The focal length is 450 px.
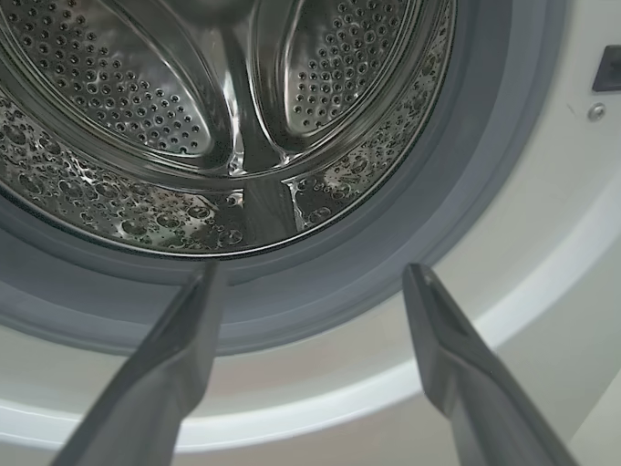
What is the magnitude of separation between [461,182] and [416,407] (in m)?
0.168

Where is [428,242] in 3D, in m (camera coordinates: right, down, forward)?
(0.061, 0.006, 0.232)

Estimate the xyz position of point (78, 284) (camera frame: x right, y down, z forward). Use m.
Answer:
(-0.127, 0.029, 0.245)

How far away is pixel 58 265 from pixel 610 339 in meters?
0.348

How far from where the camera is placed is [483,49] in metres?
0.184

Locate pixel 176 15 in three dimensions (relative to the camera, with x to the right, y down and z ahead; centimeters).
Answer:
(-13.2, -21.2, 42.0)

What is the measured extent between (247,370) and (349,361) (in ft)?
0.213

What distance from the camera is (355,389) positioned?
0.301m

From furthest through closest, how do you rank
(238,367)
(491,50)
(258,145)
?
(258,145)
(238,367)
(491,50)

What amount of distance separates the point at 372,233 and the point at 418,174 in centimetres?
4.2

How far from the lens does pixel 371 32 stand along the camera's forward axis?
0.473 meters

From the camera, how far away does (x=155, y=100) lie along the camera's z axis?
480 millimetres

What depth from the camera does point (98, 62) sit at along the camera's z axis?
44.2cm

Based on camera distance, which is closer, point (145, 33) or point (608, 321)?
point (608, 321)

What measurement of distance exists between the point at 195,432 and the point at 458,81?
26.4cm

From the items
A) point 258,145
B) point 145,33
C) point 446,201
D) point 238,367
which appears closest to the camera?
point 446,201

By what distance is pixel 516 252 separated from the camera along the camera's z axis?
0.818 ft

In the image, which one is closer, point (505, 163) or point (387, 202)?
point (505, 163)

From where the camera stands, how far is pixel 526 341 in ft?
0.907

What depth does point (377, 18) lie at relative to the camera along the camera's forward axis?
46.0 centimetres

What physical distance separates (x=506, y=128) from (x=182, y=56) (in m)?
0.364

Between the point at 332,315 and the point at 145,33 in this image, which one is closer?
the point at 332,315

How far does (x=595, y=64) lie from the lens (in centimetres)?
18.3
